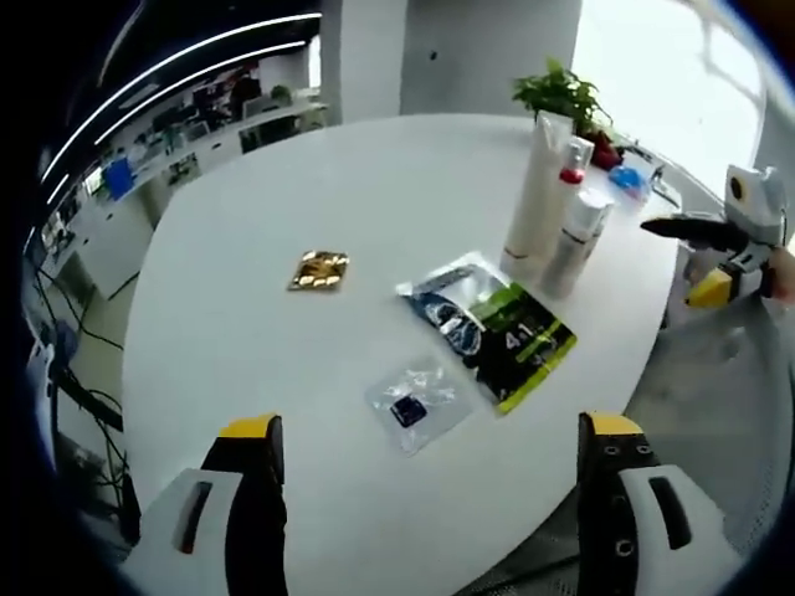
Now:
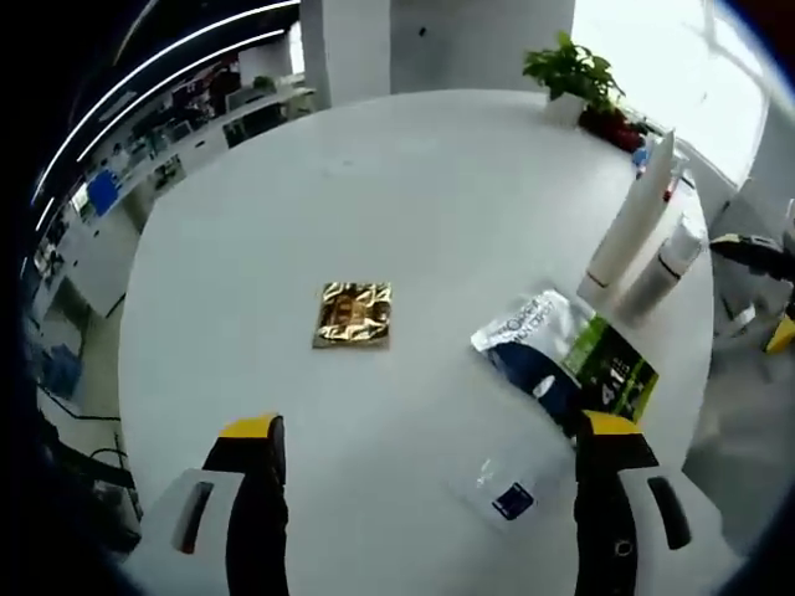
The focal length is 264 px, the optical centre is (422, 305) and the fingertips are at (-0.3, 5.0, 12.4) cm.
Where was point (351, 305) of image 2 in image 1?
[320, 265]
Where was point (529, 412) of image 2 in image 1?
[435, 344]
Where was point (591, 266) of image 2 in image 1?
[507, 241]
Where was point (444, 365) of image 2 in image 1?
[376, 305]
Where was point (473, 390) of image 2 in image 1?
[393, 322]
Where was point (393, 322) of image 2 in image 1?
[346, 276]
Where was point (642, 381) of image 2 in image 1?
[557, 340]
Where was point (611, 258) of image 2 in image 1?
[517, 230]
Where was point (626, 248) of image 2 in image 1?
[528, 220]
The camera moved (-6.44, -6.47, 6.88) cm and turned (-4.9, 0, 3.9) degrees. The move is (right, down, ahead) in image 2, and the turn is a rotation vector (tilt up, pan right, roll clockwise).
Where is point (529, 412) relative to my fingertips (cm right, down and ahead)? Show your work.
In image 1: (435, 344)
Lens distortion: too large to triangulate
Depth by eye: about 16.8 cm
Right of the camera: about 7.8 cm
Down from the camera: about 7.7 cm
From the fingertips = (right, down, depth) - fingertips = (7.8, 7.7, 16.8) - (-0.3, 5.0, 12.4) = (8.1, 2.7, 4.4) cm
Between the fingers? no
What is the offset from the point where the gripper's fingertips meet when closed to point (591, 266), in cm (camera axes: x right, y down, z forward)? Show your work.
In image 1: (507, 241)
Lens distortion: too large to triangulate
Depth by eye: about 19.7 cm
Right of the camera: about 15.0 cm
Down from the camera: about -3.5 cm
From the fingertips = (right, down, depth) - fingertips = (15.0, -3.5, 19.7) - (-0.3, 5.0, 12.4) = (15.3, -8.5, 7.3) cm
Between the fingers? no
